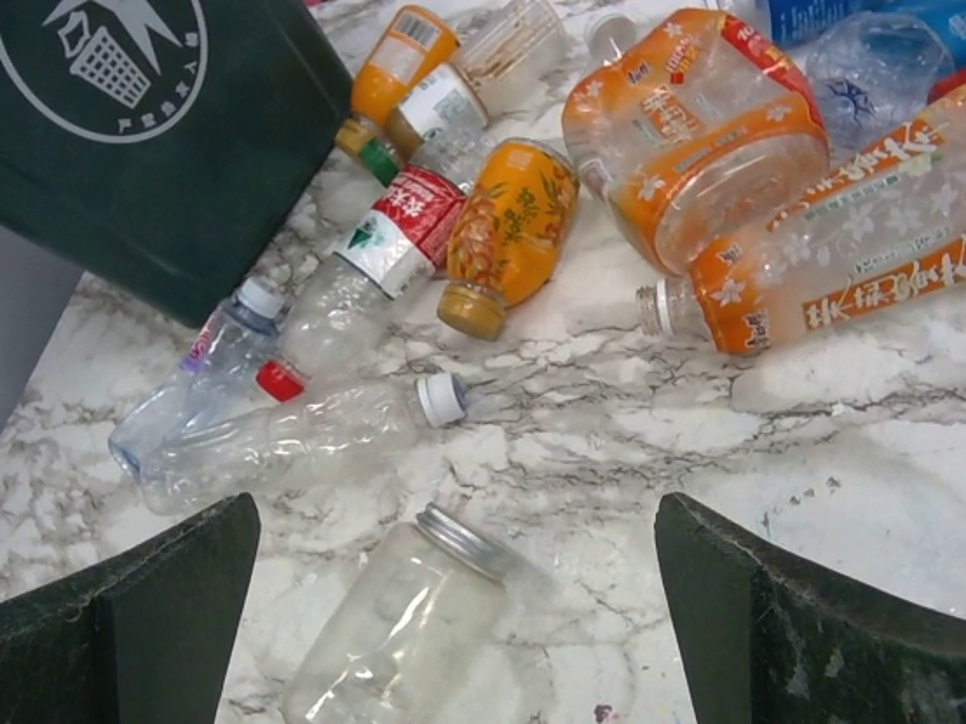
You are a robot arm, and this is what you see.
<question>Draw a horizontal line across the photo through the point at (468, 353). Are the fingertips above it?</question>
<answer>No.</answer>
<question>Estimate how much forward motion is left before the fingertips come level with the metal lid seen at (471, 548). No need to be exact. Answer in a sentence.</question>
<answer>Counting only the direction the gripper points, the metal lid seen at (471, 548) is ahead of the jaw tips by 85 millimeters.</answer>
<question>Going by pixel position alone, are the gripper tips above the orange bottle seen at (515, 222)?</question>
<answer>No.</answer>
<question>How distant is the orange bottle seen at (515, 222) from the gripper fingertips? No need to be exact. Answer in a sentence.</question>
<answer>The straight-line distance between the gripper tips and the orange bottle seen at (515, 222) is 291 millimeters.</answer>
